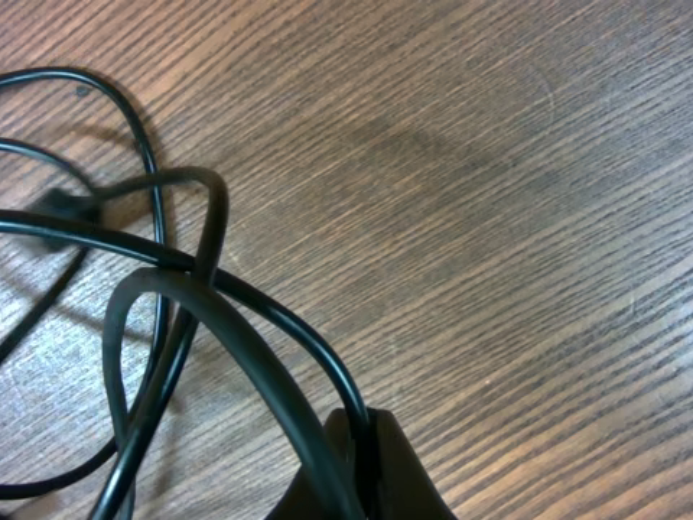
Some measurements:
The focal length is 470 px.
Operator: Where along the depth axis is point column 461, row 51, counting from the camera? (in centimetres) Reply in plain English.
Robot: Point column 461, row 51 appears at a camera distance of 13.0 centimetres.
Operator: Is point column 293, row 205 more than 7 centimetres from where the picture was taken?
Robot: Yep.
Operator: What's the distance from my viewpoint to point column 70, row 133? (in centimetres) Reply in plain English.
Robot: Point column 70, row 133 lies at roughly 14.3 centimetres from the camera.
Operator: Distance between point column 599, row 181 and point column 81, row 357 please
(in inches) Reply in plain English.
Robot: Point column 599, row 181 and point column 81, row 357 sit about 6.6 inches from each other.
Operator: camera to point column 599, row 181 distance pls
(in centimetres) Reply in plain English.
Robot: Seen from the camera, point column 599, row 181 lies at a depth of 13.1 centimetres.
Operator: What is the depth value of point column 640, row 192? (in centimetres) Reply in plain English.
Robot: Point column 640, row 192 sits 13.0 centimetres from the camera.
